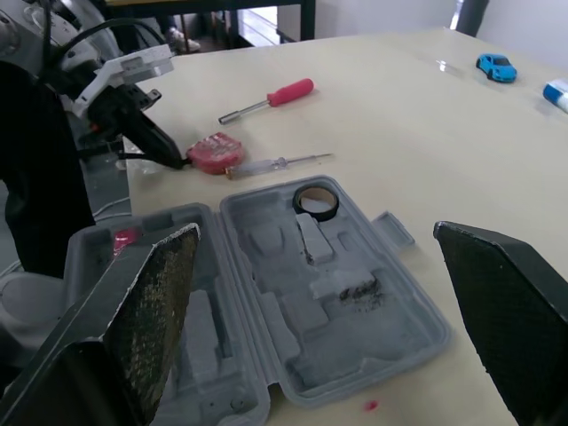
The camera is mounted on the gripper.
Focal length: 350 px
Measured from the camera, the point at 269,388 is 21.3 cm away.
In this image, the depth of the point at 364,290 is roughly 26.0 cm.
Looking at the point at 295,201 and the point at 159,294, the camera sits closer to the point at 159,294.
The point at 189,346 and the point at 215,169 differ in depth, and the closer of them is the point at 189,346.
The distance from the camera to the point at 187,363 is 21.8 cm.
